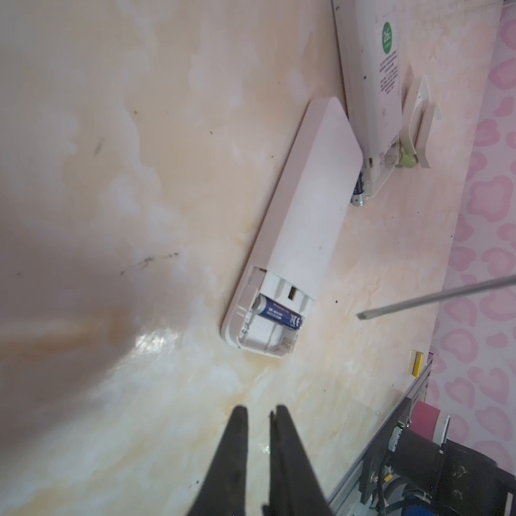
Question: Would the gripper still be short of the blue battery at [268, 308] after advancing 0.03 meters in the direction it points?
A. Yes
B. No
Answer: A.

